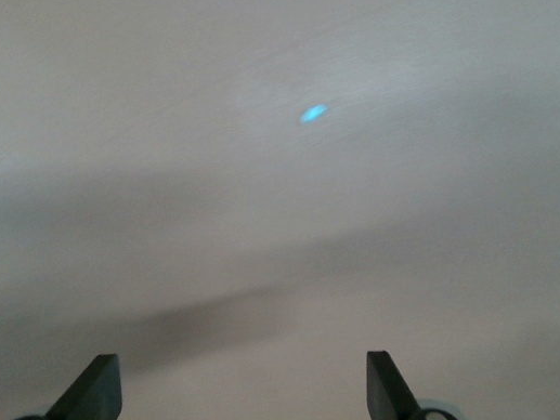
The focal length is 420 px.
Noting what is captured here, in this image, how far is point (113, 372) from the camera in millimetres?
143

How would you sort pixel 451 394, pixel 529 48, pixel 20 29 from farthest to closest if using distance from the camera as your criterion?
pixel 451 394 > pixel 529 48 > pixel 20 29

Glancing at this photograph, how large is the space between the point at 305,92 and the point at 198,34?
0.07m

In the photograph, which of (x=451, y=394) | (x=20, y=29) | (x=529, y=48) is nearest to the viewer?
(x=20, y=29)

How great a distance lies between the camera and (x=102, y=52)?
22.7 centimetres

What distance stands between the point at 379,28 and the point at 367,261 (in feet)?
0.48

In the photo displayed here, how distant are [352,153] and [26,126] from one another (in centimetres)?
18.8

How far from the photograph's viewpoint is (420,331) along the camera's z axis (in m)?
0.29

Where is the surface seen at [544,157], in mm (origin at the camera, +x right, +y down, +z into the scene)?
(180, -36, 286)

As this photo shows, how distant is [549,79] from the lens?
0.914 ft

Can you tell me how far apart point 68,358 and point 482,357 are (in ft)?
0.91

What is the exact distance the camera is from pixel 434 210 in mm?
277

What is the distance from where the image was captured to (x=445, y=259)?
0.930ft

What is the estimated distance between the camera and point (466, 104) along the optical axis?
0.27 meters

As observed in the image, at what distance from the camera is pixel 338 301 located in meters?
0.27

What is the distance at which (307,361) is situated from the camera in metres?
0.28

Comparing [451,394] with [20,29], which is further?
[451,394]

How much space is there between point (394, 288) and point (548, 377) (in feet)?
0.48

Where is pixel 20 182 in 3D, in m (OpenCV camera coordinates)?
(-0.145, -0.015, 0.229)

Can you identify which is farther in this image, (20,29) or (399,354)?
(399,354)

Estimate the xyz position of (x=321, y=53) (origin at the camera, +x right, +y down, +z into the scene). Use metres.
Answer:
(0.024, -0.093, 0.249)

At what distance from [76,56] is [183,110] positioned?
64 mm

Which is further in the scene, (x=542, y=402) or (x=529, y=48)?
(x=542, y=402)
